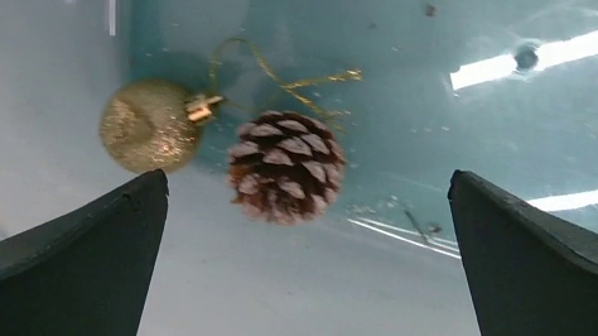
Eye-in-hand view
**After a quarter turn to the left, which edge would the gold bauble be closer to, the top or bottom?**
bottom

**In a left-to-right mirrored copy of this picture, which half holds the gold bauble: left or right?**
right

